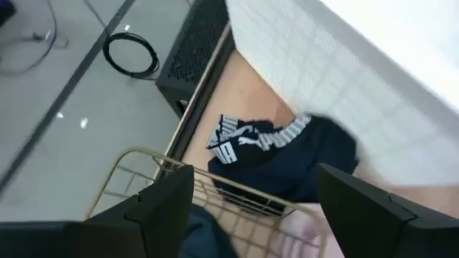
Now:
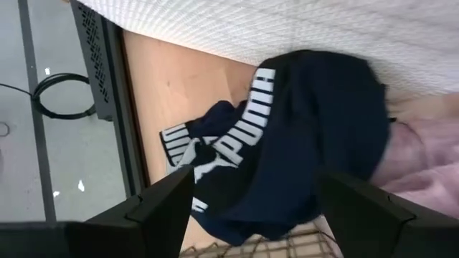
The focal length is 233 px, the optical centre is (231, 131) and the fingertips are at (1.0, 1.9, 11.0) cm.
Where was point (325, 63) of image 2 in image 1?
[335, 134]
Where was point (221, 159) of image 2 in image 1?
[259, 142]
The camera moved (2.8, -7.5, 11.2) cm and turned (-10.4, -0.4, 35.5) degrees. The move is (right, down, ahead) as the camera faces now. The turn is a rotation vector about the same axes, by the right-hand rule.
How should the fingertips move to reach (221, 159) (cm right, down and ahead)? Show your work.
Match in image 1: (259, 142)
Lens distortion: small
Corrected for the turn = (259, 142) rotated by (10.4, 0.4, -35.5) degrees = (249, 83)
Parallax in y = 83 - 159 = -76 px
Pixels from centre = 83 - 131 = -48 px
Depth = (focal length × move down - pixels from centre × move ahead) / parallax = (233 × (-7.5) - (-48) × 11.2) / (-76) = (-1747.5 - (-537.6)) / (-76) = -1209.9 / (-76) = 15.9 cm
Right of the camera = (x - centre x) × depth / focal length = (221 - 231) × 15.9 / 233 = -0.7 cm
Down from the camera = (y - centre y) × depth / focal length = (159 - 131) × 15.9 / 233 = 1.9 cm
From the fingertips = (right, down, depth) - fingertips = (-0.7, 1.9, 15.9) - (1.0, 1.9, 11.0) = (-1.7, 0.0, 4.9) cm
Between the fingers? no
